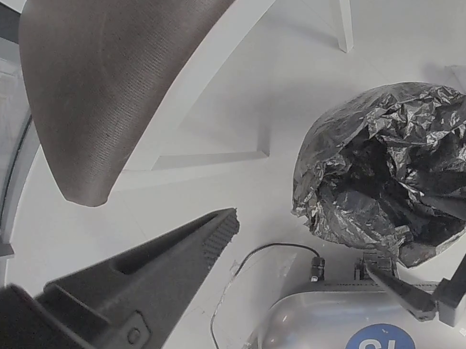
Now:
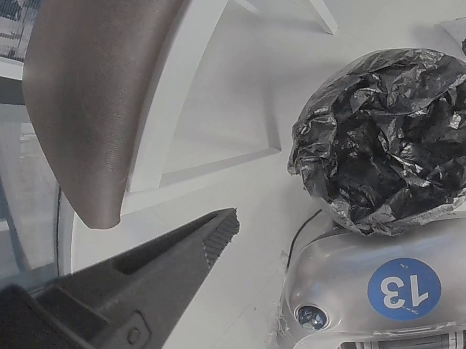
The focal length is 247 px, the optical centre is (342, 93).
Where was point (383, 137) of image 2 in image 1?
[391, 163]
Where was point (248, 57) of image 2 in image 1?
[256, 55]
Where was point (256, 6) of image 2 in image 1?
[276, 7]
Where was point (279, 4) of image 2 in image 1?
[299, 10]
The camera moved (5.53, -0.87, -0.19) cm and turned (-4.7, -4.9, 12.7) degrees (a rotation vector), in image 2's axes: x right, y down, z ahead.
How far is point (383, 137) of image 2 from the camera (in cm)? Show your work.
In image 1: (391, 163)
Lens distortion: small
With the camera's turn undone = (391, 163) rotated by (4.7, 4.9, -12.7) degrees = (424, 128)
Parallax in x = 424 - 383 = 41 px
Pixels from centre = 424 - 342 = 82 px
Depth = (focal length × move right - pixels from centre × move ahead) / parallax = (247 × 5.53 - 82 × (-0.19)) / 41 = (1365.91 - (-15.58)) / 41 = 1381.49 / 41 = 33.7 cm
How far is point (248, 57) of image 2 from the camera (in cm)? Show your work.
In image 1: (256, 55)
Lens distortion: small
With the camera's turn undone = (256, 55) rotated by (4.7, 4.9, -12.7) degrees = (270, 53)
Parallax in x = 270 - 248 = 22 px
Pixels from centre = 270 - 342 = -72 px
Depth = (focal length × move right - pixels from centre × move ahead) / parallax = (247 × 5.53 - (-72) × (-0.19)) / 22 = (1365.91 - 13.68) / 22 = 1352.23 / 22 = 61.5 cm
